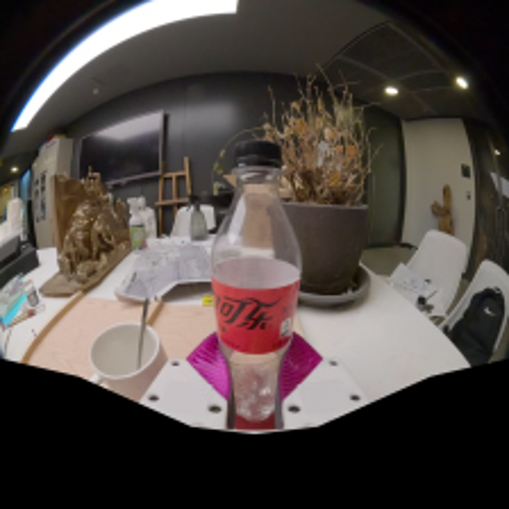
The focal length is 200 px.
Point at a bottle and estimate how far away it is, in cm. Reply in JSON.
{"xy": [257, 266], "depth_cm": 8.8}
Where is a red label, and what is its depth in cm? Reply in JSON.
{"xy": [251, 321], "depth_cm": 9.3}
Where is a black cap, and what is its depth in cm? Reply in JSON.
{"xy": [251, 153], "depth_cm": 8.8}
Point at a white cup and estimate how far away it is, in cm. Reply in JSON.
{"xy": [114, 355], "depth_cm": 17.0}
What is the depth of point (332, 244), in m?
0.345
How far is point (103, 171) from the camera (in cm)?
189.0
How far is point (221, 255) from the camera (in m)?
0.092
